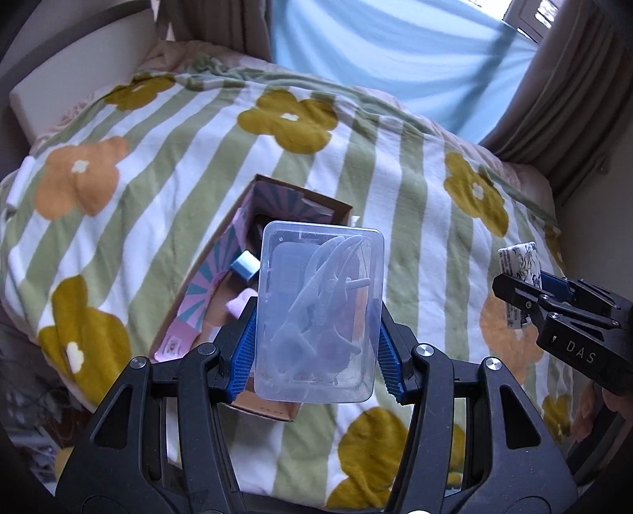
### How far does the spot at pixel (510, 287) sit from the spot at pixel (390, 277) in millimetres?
320 millimeters

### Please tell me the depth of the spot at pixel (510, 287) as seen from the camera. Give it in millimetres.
Roughly 130 millimeters.

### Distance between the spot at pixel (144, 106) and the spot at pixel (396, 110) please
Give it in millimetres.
roughly 768 millimeters

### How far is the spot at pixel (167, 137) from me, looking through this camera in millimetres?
Depth: 454 millimeters.

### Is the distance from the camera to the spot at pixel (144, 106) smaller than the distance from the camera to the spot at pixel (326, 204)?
nope

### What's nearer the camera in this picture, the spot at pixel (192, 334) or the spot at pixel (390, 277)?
The closer one is the spot at pixel (192, 334).

